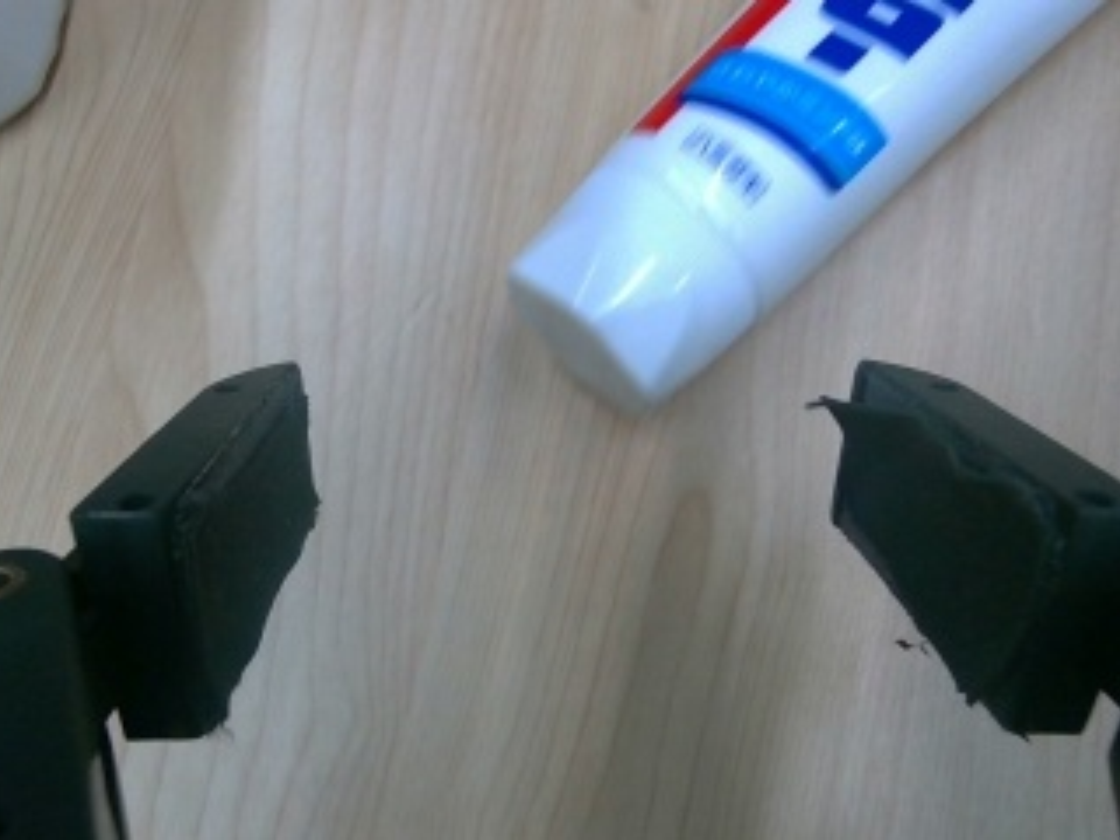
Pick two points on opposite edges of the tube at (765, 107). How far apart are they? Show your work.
Real span ≈ 4.0 cm
Opposite edges: (708, 45), (866, 218)
Span in pixels = √((866 - 708)² + (218 - 45)²) = 234 px
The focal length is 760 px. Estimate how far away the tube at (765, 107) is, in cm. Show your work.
Depth = focal length × real span / span in pixels = 760 × 4.0 / 234 = 13.0 cm
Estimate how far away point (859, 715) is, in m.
0.14
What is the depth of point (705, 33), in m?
0.16
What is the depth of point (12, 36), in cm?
16.3
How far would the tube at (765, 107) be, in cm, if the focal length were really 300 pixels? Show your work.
Depth = focal length × real span / span in pixels = 300 × 4.0 / 234 = 5.1 cm
